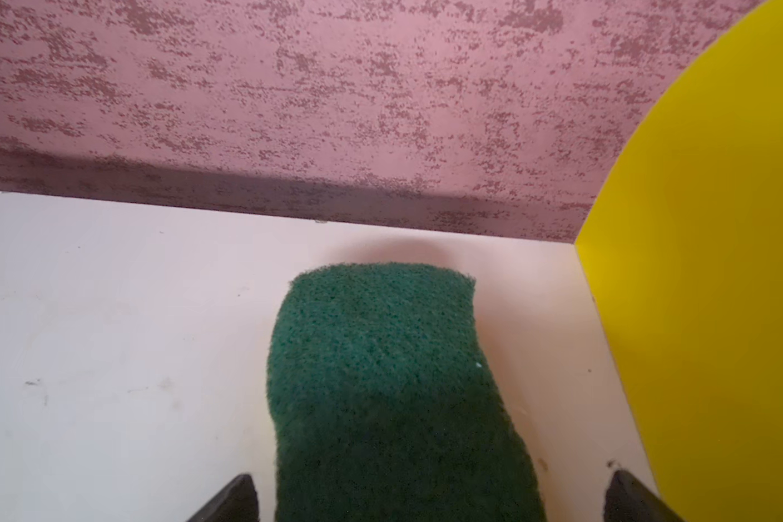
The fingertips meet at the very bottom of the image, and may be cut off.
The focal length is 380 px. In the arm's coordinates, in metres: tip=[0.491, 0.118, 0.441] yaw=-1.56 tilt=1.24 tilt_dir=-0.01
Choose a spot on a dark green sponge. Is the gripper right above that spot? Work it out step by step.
Dark green sponge: pixel (389, 392)
Where the gripper would land: (421, 499)
Offset right in the picture ≈ -0.010 m
Offset up in the picture ≈ 0.024 m
Picture right, in the arm's axes = (cos(yaw), sin(yaw)) = (cos(-1.56), sin(-1.56)) = (0.011, -1.000)
Picture up, in the arm's axes = (-sin(yaw), cos(yaw)) = (1.000, 0.011)
Move = offset right × picture right + offset up × picture up = -0.010 × (0.011, -1.000) + 0.024 × (1.000, 0.011) = (0.024, 0.010) m
Target = tip + move = (0.491, 0.118) + (0.024, 0.010) = (0.515, 0.128) m
Length of the move = √(0.024² + 0.010²) = 0.026 m
Lined up (within 0.02 m)? 0.026 ≥ 0.02, so no
